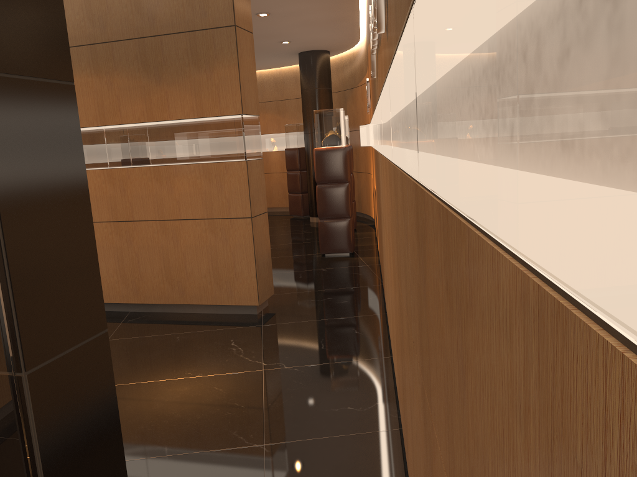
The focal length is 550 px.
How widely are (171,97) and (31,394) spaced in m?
3.78

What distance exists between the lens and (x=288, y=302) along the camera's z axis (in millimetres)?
5564

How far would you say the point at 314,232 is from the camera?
9827 mm

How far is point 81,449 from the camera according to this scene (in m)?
1.88

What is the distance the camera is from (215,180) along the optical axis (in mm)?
5027

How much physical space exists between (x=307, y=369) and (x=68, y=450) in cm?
219

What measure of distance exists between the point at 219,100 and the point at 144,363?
2.32 meters

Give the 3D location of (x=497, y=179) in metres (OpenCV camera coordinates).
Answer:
(0.17, -0.06, 0.53)

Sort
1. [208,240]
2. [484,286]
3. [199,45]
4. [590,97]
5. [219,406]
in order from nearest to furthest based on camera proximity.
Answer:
1. [590,97]
2. [484,286]
3. [219,406]
4. [199,45]
5. [208,240]

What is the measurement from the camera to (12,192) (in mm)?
1617

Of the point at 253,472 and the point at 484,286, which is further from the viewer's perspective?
the point at 253,472

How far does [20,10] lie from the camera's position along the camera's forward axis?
5.43ft

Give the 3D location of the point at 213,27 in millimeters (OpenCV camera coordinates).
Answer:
(-907, -1827, 4773)

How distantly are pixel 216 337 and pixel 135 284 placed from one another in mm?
1299

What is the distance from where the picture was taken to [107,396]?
2020 mm

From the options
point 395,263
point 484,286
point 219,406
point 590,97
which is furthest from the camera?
point 219,406

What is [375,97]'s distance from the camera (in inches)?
196

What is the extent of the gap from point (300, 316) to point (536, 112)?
15.6ft

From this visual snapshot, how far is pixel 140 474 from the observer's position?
2.73m

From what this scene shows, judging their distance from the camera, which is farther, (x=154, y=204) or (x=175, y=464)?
(x=154, y=204)

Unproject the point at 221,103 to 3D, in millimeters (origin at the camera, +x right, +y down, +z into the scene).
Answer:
(-861, -1197, 4880)

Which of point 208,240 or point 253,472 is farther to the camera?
point 208,240

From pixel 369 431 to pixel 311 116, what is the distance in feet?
27.7
